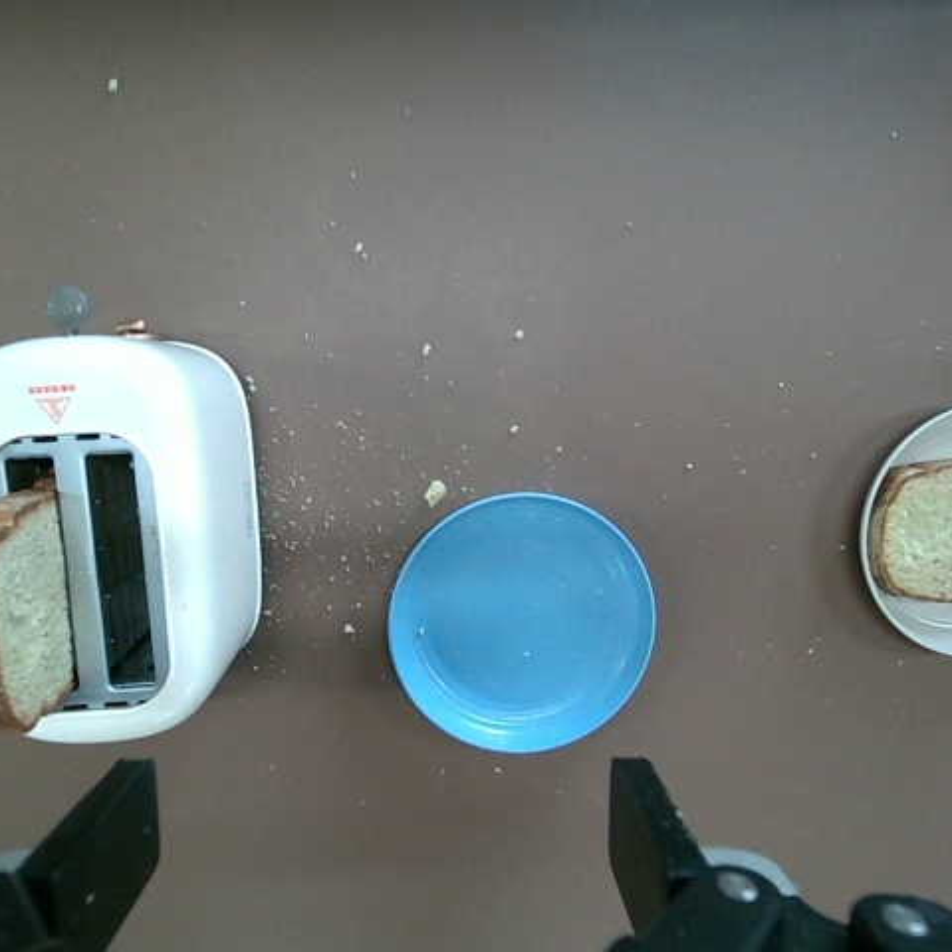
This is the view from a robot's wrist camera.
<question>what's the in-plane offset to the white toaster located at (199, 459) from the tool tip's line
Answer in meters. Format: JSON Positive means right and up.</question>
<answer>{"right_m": -0.118, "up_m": 0.054}</answer>
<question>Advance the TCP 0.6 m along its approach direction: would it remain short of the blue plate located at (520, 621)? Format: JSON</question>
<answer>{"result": false}</answer>
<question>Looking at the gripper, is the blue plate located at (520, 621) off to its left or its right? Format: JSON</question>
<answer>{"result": "right"}</answer>
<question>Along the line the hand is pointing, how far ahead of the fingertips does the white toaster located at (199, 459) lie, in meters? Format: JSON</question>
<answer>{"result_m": 0.257}</answer>
